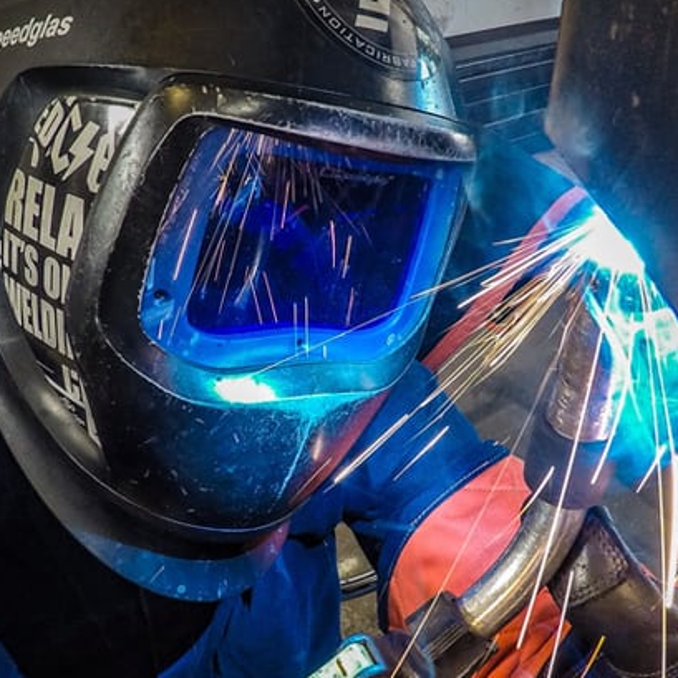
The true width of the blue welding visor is twelve centimetres.
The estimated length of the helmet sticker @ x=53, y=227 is eleven centimetres.
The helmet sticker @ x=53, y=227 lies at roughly thirty-one centimetres from the camera.
